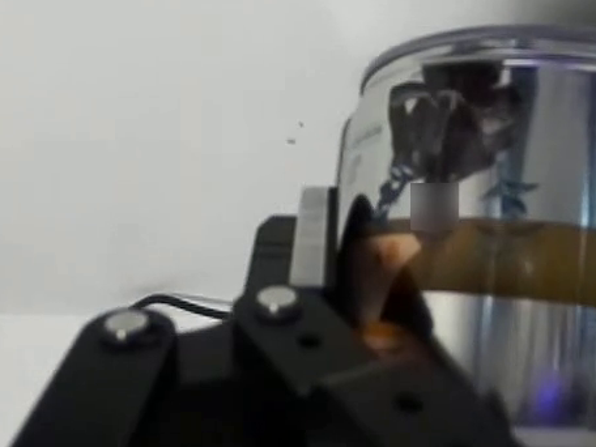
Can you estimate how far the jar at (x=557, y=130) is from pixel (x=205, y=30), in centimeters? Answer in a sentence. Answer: From pixel (x=205, y=30) to the jar at (x=557, y=130) it is 27.2 cm.
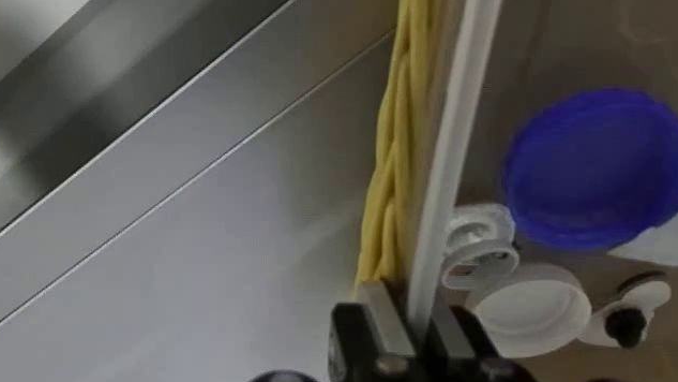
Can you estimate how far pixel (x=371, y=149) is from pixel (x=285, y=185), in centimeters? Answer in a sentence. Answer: From pixel (x=285, y=185) to pixel (x=371, y=149) it is 2.8 cm.
